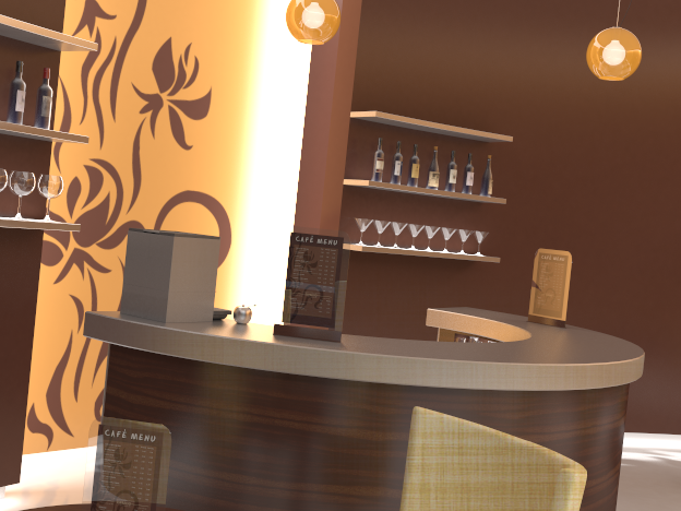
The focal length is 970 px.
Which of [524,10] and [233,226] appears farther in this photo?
[524,10]

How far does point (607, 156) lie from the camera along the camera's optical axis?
25.0ft

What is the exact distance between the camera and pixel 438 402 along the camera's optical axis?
3.49m

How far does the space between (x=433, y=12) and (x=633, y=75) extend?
1906 millimetres

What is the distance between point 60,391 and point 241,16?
2.76 metres

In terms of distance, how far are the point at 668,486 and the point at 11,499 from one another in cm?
425

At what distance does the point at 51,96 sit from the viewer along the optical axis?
4.50 metres

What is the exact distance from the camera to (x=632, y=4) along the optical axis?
7596 mm

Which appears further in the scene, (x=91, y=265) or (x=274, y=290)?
(x=274, y=290)

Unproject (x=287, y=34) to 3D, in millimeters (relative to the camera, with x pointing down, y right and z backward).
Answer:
(-1587, -381, -6919)

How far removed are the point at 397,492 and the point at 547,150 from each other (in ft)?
14.6

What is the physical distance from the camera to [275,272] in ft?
23.2

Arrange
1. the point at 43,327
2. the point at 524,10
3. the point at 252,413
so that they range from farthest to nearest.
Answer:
the point at 524,10 → the point at 43,327 → the point at 252,413

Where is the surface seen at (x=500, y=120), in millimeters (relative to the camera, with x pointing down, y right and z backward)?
(-996, 1180, -7155)

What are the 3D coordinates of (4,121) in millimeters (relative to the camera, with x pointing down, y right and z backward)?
(-623, -1564, -4475)

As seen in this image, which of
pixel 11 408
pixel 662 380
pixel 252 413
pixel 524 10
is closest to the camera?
pixel 252 413

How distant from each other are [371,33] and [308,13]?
1.42 metres

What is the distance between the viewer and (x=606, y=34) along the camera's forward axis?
5.34 meters

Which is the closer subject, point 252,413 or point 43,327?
point 252,413

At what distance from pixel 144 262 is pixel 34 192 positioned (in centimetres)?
122

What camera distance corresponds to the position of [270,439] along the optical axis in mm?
3460

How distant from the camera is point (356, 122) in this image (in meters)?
6.41

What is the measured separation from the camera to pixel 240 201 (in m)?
6.74
